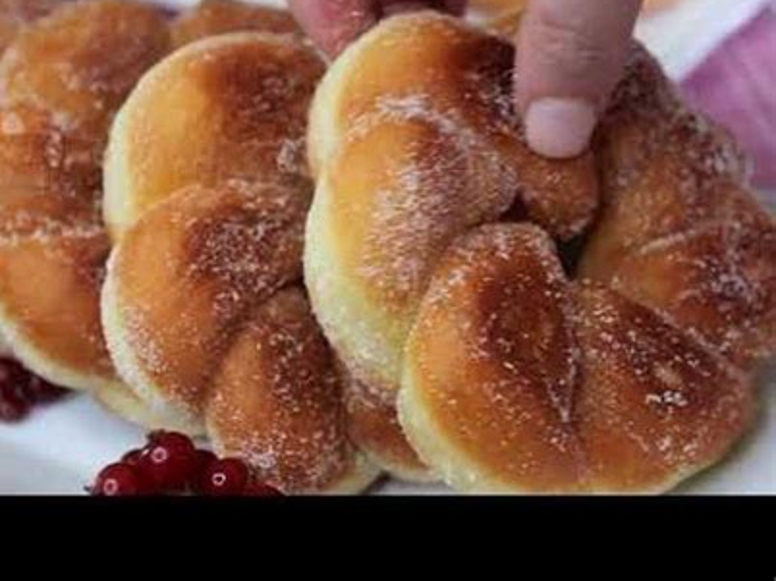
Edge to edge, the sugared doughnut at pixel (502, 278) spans 10.3 centimetres.
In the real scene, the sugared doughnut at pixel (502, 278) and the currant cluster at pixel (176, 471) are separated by 7.2 centimetres, point to point.
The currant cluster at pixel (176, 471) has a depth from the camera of 48.2 centimetres.
